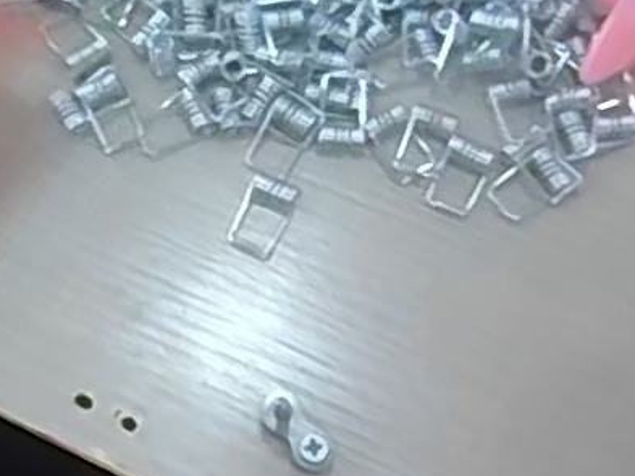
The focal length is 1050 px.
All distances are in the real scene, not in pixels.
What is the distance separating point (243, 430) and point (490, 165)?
0.107 meters

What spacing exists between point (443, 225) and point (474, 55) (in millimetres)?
53

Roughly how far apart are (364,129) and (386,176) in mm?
16

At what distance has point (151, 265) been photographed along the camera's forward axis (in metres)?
0.304

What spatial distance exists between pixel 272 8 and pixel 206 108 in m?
0.037

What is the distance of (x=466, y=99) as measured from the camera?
0.324 meters

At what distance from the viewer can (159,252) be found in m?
0.305

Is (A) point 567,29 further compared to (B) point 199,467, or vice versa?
(A) point 567,29

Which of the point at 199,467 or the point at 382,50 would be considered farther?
the point at 382,50

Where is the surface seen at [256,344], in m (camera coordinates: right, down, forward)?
(-0.018, 0.031, 0.299)

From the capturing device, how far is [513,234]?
31.2cm

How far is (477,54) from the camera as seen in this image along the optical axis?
0.325 metres

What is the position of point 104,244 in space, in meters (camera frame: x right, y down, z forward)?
(-0.063, 0.002, 0.306)

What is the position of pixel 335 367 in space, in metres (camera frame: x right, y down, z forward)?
(0.005, 0.037, 0.299)

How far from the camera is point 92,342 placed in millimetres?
296

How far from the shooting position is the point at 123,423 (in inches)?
11.38

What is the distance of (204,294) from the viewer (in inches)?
11.92

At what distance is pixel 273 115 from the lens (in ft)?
1.037

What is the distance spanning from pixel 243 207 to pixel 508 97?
8.7cm

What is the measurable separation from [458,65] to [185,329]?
0.379 ft
